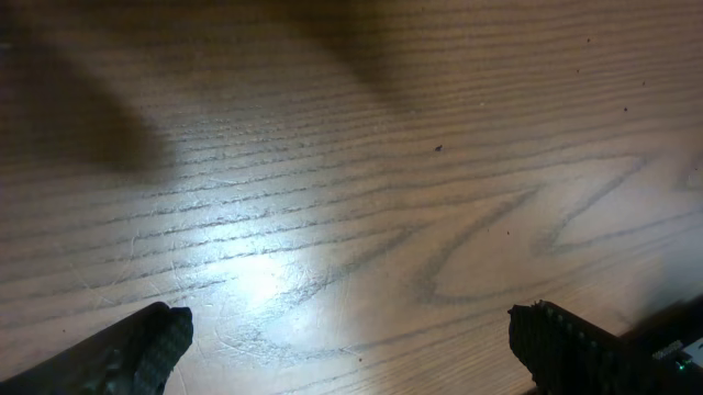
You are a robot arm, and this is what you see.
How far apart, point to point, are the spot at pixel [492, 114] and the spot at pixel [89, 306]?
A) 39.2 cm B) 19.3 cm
B)
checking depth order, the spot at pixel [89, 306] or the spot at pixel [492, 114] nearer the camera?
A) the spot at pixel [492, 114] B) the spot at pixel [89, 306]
B)
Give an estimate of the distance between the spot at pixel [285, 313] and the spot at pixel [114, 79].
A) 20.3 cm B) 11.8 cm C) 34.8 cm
B)
